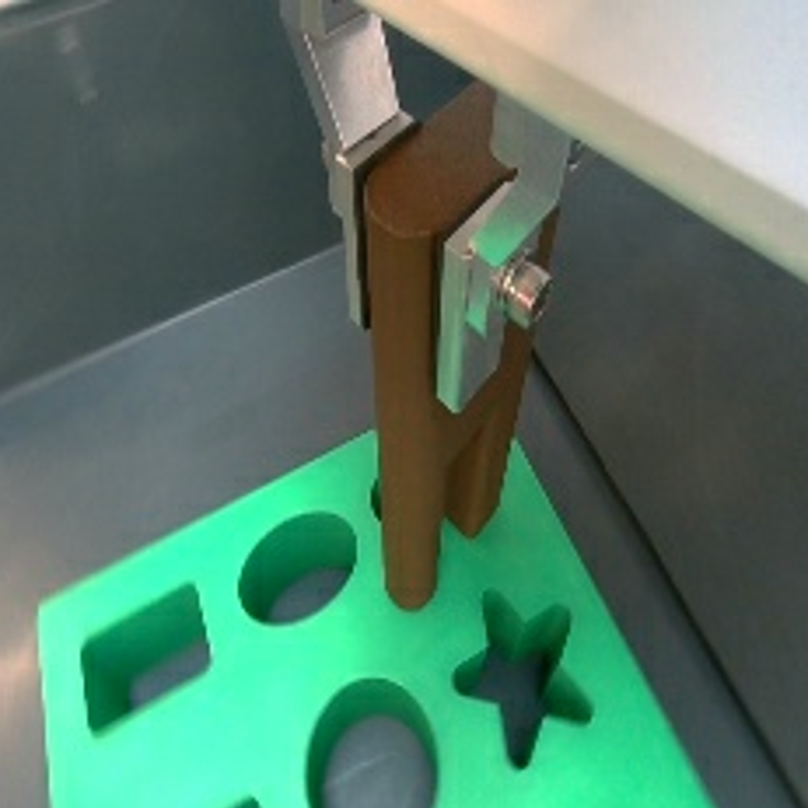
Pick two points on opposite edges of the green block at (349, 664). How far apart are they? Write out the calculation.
Real span ≈ 25.3 cm
Endpoints: (43, 664), (634, 664)
Span in the image = 634 − 43 = 591 px
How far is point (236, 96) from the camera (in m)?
0.335
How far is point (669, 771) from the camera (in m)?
0.210
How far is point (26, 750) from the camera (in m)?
0.268
